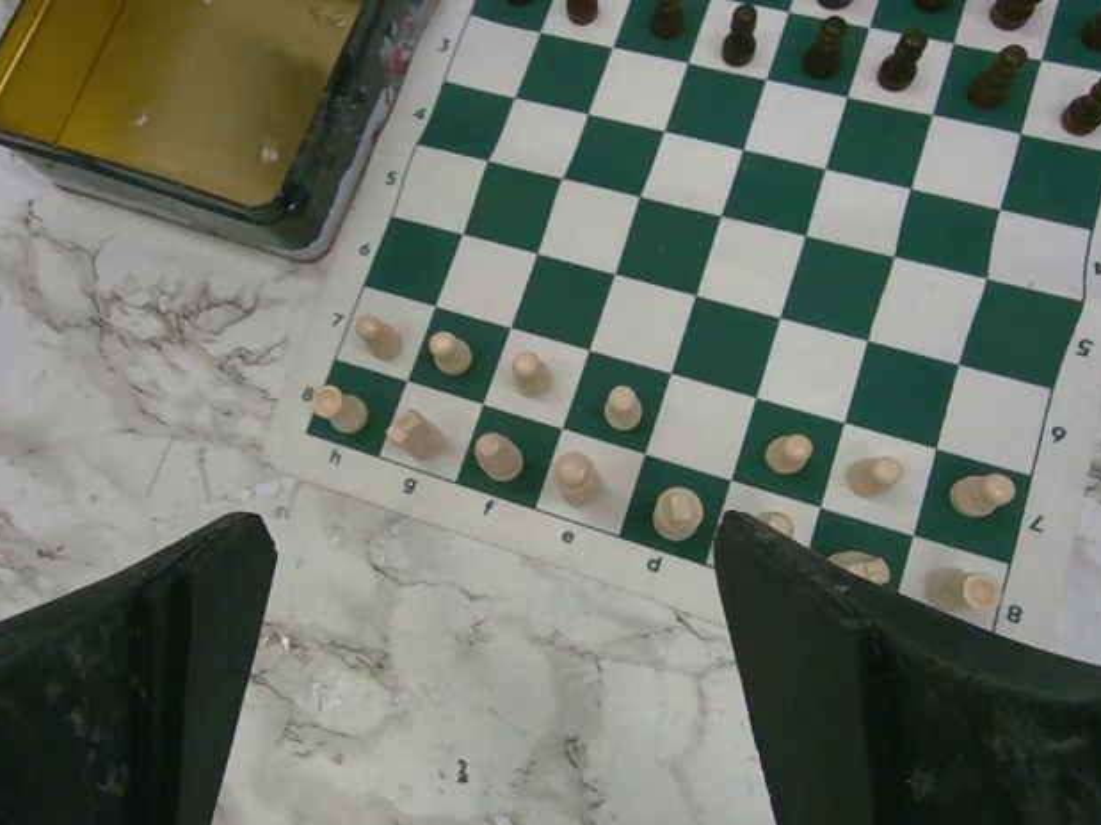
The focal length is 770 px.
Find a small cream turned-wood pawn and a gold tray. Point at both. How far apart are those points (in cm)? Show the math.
Small cream turned-wood pawn: at (980, 493), depth ≈ 28.7 cm
Gold tray: at (175, 88), depth ≈ 39.9 cm
Gap in the image plane ≈ 40.6 cm
Depth gap = 39.9 - 28.7 = 11.2 cm
Total distance = sqrt(gap in the image plane^2 + depth gap^2) = sqrt(40.6^2 + 11.2^2) = 42.1 cm
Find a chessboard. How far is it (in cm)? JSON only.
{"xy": [735, 256], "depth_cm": 33.9}
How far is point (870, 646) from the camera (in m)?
0.084
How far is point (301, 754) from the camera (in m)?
0.327
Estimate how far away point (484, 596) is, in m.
0.329
